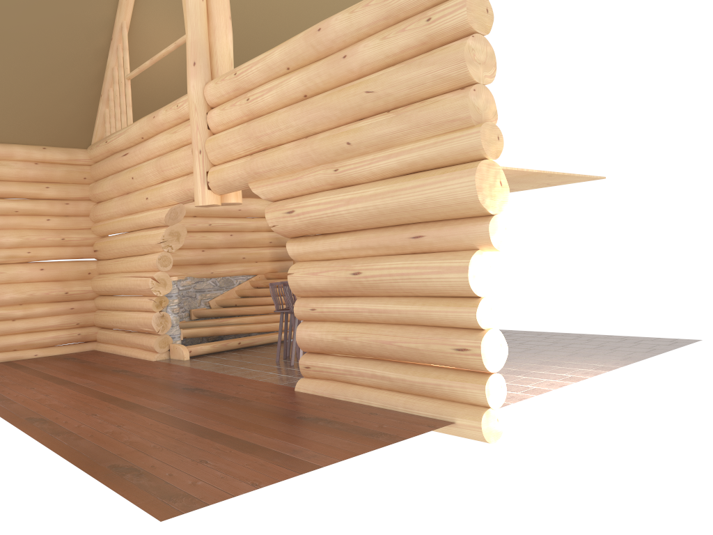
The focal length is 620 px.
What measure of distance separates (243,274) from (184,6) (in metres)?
6.05

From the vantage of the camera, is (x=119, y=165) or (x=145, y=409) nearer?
(x=145, y=409)

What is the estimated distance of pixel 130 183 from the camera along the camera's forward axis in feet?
38.7

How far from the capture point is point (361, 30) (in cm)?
688

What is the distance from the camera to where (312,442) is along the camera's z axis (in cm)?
549

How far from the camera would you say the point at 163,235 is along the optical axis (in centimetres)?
1101

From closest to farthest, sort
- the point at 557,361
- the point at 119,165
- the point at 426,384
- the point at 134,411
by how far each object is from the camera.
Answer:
the point at 426,384 < the point at 134,411 < the point at 557,361 < the point at 119,165

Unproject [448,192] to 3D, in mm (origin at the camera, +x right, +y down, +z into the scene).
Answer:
(869, -710, 5859)

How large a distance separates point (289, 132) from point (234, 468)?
447cm

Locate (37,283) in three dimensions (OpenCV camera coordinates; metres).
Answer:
(-6.62, 0.33, 12.83)

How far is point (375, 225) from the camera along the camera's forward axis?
22.4 feet

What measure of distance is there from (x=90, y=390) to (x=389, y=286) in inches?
190

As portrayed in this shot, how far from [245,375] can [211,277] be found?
4792mm

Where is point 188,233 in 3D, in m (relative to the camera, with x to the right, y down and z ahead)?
(-3.57, -0.73, 13.13)

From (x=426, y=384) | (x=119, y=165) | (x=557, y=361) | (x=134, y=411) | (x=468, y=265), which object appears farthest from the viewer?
(x=119, y=165)

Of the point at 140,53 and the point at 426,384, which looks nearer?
the point at 426,384

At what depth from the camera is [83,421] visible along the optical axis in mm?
6800

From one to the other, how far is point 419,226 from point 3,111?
387 inches

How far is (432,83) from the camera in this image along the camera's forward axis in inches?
239

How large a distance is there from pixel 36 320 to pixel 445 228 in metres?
10.2

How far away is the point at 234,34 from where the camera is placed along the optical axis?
1378cm

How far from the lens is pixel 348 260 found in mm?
7206

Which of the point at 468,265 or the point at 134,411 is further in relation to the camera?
the point at 134,411
